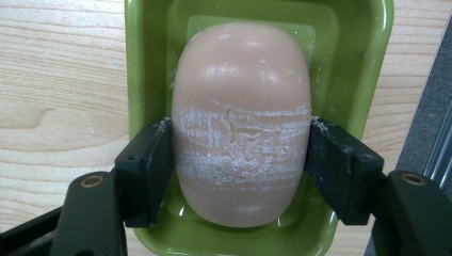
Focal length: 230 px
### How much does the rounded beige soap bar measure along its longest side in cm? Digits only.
7.3

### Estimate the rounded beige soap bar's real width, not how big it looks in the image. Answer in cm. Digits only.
4.8

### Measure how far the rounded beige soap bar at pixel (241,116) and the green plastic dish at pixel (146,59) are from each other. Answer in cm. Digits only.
4.5

